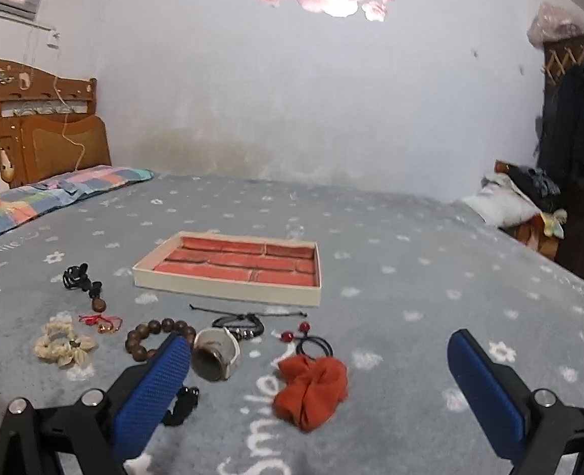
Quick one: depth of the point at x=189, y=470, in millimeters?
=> roughly 195 millimeters
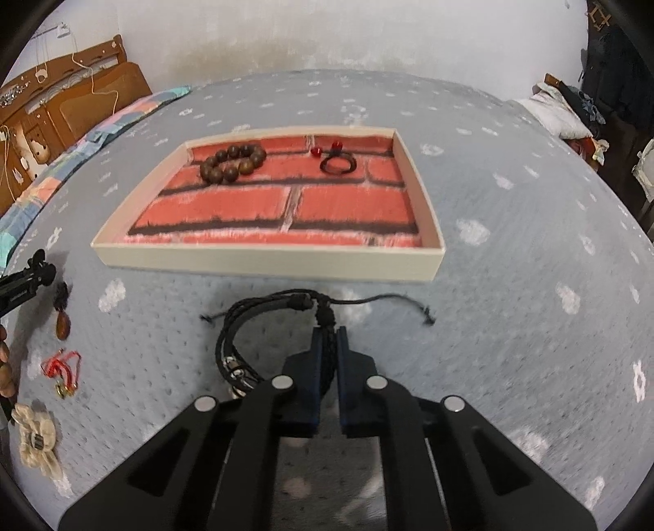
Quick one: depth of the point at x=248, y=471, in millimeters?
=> roughly 39 millimeters
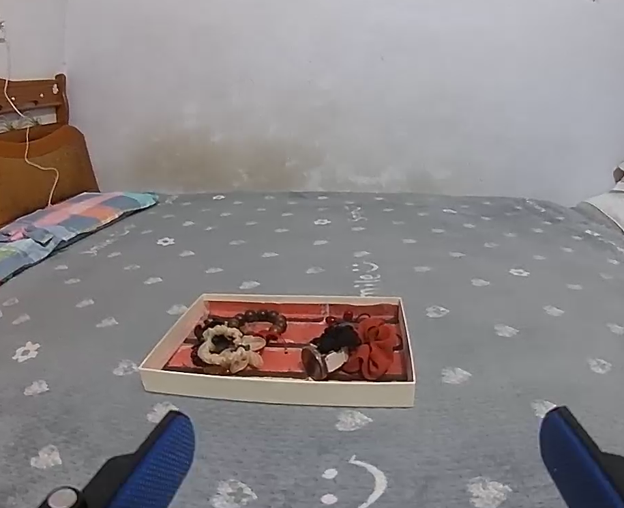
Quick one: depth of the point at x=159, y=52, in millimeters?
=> roughly 1647 millimeters
